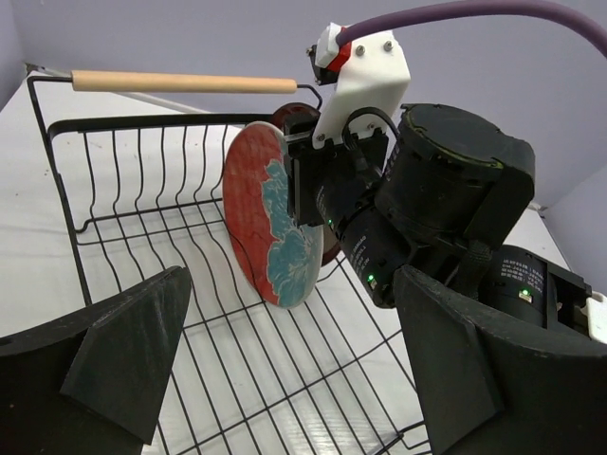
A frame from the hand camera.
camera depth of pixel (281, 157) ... 40 centimetres
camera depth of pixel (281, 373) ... 43 centimetres
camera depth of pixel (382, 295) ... 23 centimetres
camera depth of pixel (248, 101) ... 68 centimetres
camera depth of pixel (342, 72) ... 23 centimetres
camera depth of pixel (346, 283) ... 55 centimetres
